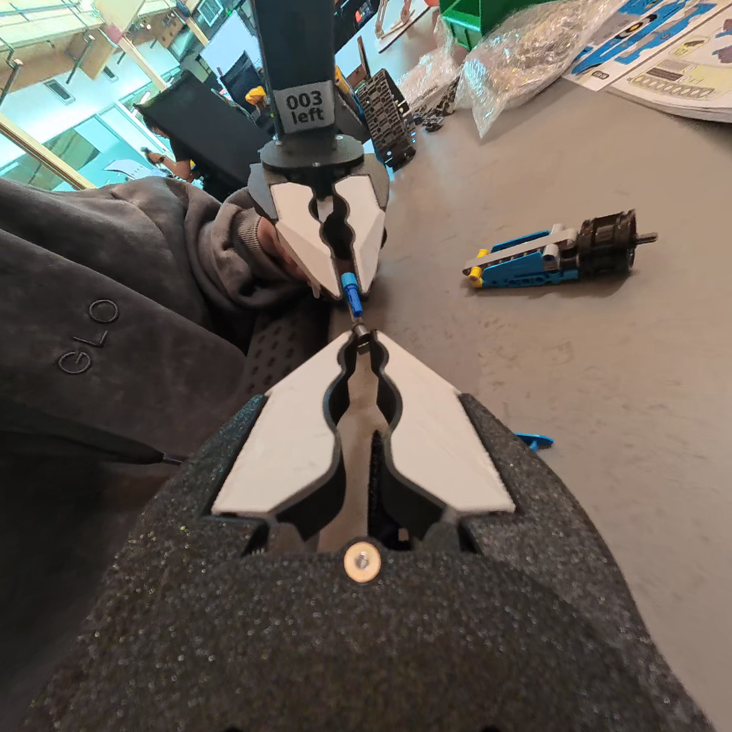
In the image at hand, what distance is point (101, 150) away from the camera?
15.393 feet

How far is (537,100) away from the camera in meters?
0.299

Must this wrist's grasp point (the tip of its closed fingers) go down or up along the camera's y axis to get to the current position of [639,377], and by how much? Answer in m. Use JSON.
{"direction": "down", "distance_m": 0.020}

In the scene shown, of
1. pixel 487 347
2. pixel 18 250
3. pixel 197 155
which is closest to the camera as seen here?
pixel 487 347

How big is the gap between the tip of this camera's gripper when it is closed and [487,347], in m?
0.087

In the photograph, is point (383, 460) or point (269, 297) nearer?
point (383, 460)

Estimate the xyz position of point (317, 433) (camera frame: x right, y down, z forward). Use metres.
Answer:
(-0.013, 0.018, 0.081)

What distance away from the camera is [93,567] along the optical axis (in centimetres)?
20.9

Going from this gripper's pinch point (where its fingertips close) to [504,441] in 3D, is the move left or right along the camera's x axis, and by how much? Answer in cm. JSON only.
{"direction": "right", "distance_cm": 3.6}

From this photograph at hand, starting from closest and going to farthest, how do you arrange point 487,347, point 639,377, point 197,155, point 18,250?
point 639,377 → point 487,347 → point 18,250 → point 197,155

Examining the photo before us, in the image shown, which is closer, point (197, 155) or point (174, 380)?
point (174, 380)

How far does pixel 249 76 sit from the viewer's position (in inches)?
136.02

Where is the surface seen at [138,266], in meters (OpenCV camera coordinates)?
(-0.221, -0.097, 0.299)

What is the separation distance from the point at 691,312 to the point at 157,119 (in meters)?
1.392

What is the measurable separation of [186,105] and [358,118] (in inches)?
43.99

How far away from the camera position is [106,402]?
0.834 feet

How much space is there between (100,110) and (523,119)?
7364 mm

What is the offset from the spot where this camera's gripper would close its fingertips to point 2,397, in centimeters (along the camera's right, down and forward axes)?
(-24.7, 3.6, 5.7)

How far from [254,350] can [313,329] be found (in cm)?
7.5

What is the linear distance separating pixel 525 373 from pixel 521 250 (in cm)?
7.7

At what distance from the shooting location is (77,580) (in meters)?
0.202

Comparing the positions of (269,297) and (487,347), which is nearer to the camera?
(487,347)

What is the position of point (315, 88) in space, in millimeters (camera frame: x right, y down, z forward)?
(-33, -183, 202)

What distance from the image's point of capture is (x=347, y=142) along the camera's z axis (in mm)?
222

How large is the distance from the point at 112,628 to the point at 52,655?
0.235 meters

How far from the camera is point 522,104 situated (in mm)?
306

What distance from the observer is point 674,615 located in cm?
10.2
